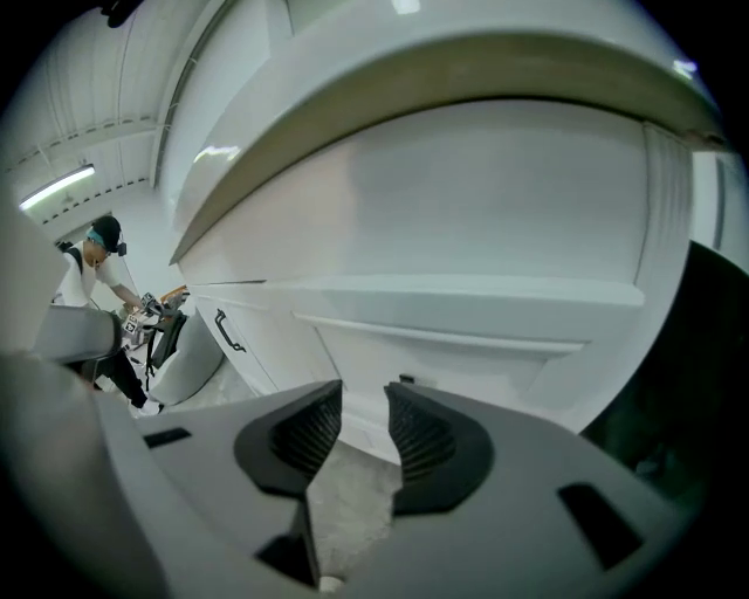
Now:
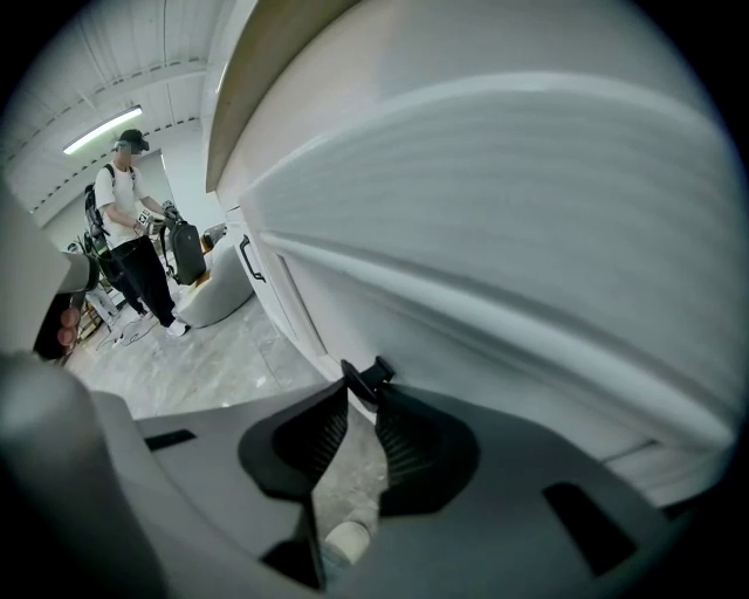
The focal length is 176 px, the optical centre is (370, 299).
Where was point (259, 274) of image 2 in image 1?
[237, 345]
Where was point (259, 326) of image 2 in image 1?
[236, 394]
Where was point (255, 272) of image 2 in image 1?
[233, 343]
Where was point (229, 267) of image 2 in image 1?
[197, 338]
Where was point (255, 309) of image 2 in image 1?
[228, 377]
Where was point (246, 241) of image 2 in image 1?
[222, 315]
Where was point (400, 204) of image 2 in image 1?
[384, 311]
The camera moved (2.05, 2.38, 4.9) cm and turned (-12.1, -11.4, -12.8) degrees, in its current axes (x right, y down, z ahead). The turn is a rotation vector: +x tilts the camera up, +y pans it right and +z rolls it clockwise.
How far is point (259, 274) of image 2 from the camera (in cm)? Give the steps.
Match in image 1: (237, 345)
Lens distortion: too large to triangulate
Depth by eye ≈ 41.7 cm
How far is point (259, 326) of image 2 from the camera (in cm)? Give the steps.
Match in image 1: (236, 394)
Lens distortion: too large to triangulate
Depth by eye ≈ 101.7 cm
